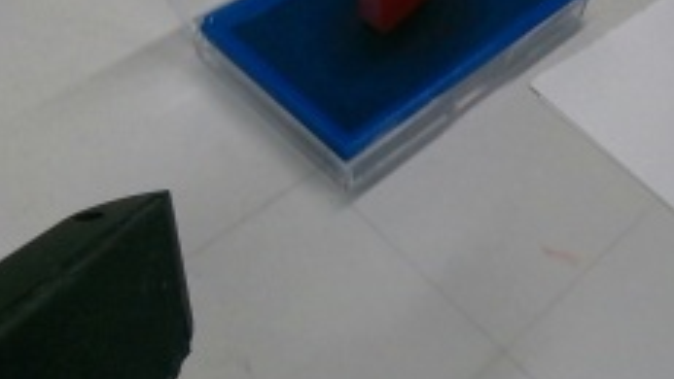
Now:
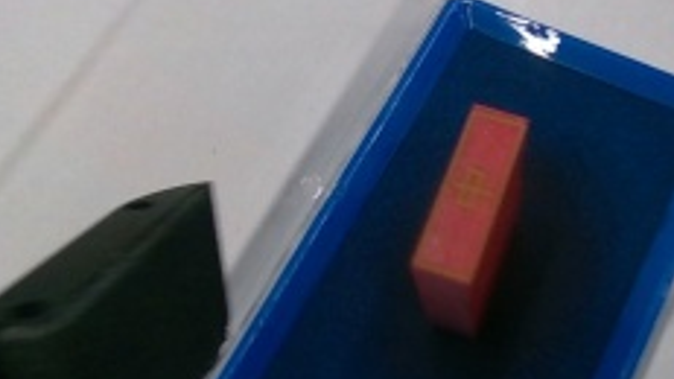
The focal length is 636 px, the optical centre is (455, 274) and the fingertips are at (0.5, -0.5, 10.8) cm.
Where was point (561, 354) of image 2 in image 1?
[427, 57]
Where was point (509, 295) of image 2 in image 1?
[409, 25]
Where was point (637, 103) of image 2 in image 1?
out of view
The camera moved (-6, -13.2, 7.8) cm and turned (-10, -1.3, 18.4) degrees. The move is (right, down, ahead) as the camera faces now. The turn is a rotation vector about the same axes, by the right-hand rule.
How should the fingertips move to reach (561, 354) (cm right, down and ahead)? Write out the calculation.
In image 1: (427, 57)
Lens distortion: small
Without the rotation = (427, 57) rotated by (10, 1.3, -18.4) degrees = (349, -54)
Parallax in y = -54 - 354 = -408 px
Pixels from centre = -54 - 274 = -328 px
Depth = (focal length × move down - pixels from centre × move ahead) / parallax = (636 × (-13.2) - (-328) × 7.8) / (-408) = (-8395.2 - (-2558.4)) / (-408) = -5836.8 / (-408) = 14.3 cm
Right of the camera = (x - centre x) × depth / focal length = (561 - 455) × 14.3 / 636 = 2.4 cm
Down from the camera = (y - centre y) × depth / focal length = (354 - 274) × 14.3 / 636 = 1.8 cm
Offset = (right, down, depth) - fingertips = (2.4, 1.8, 14.3) - (0.5, -0.5, 10.8) = (1.9, 2.3, 3.5) cm
Between the fingers? no
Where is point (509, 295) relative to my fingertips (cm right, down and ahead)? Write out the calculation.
In image 1: (409, 25)
Lens distortion: small
Without the rotation = (409, 25) rotated by (10, 1.3, -18.4) degrees = (319, -83)
Parallax in y = -83 - 295 = -378 px
Pixels from centre = -83 - 274 = -357 px
Depth = (focal length × move down - pixels from centre × move ahead) / parallax = (636 × (-13.2) - (-357) × 7.8) / (-378) = (-8395.2 - (-2784.6)) / (-378) = -5610.6 / (-378) = 14.8 cm
Right of the camera = (x - centre x) × depth / focal length = (509 - 455) × 14.8 / 636 = 1.3 cm
Down from the camera = (y - centre y) × depth / focal length = (295 - 274) × 14.8 / 636 = 0.5 cm
Offset = (right, down, depth) - fingertips = (1.3, 0.5, 14.8) - (0.5, -0.5, 10.8) = (0.8, 1.0, 4.0) cm
Between the fingers? no
